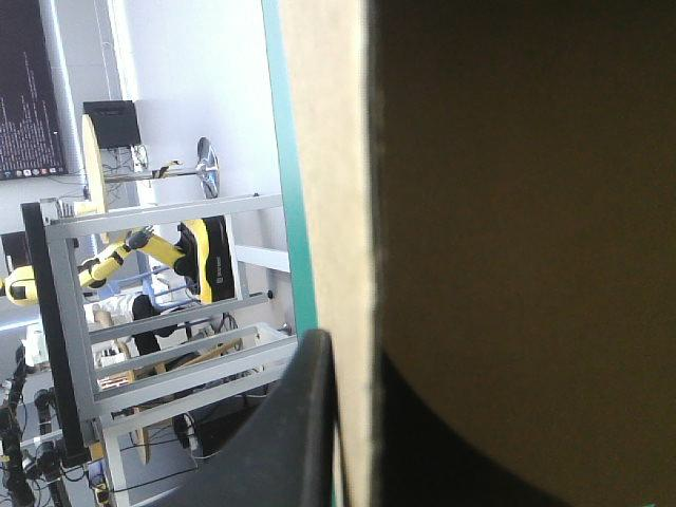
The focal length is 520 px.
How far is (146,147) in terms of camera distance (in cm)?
492.1

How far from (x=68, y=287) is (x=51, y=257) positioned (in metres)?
0.102

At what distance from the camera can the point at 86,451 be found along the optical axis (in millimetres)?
1606

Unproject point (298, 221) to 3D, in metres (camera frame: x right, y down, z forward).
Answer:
(-0.039, -0.007, 0.575)

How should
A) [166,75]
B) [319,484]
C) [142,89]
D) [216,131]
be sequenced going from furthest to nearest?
[142,89] → [166,75] → [216,131] → [319,484]

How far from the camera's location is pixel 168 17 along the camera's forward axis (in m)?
3.723

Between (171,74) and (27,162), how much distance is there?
1.924 metres

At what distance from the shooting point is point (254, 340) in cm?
278.9

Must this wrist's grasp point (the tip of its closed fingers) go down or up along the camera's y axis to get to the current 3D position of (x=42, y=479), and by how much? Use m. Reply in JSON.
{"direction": "down", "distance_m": 0.771}

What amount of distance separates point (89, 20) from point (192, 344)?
3.579m

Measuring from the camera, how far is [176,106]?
387.0 cm

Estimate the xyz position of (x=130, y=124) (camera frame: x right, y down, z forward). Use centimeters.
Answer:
(-190.6, -97.0, 493.0)

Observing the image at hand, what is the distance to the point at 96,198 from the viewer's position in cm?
297.5

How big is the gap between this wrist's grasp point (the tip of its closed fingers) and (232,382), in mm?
1892

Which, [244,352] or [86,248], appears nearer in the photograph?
[244,352]

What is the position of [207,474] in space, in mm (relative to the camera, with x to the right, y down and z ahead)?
(-16, 31, 66)

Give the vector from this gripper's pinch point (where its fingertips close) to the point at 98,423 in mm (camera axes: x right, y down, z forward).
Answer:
(-743, 587, 1546)

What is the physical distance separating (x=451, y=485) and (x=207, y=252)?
9.986 ft

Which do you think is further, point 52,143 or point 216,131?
point 52,143

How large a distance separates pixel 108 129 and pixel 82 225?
3.589 meters

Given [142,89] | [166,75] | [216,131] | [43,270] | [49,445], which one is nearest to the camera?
[43,270]

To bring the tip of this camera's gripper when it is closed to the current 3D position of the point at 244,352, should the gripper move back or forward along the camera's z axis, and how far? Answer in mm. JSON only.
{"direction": "forward", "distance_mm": 1684}

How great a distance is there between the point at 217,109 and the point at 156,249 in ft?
3.130

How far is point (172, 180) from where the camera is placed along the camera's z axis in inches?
162.59

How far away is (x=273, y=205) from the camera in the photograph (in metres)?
2.221

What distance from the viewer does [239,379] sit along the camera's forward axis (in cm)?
194.6

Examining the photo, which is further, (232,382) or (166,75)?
(166,75)
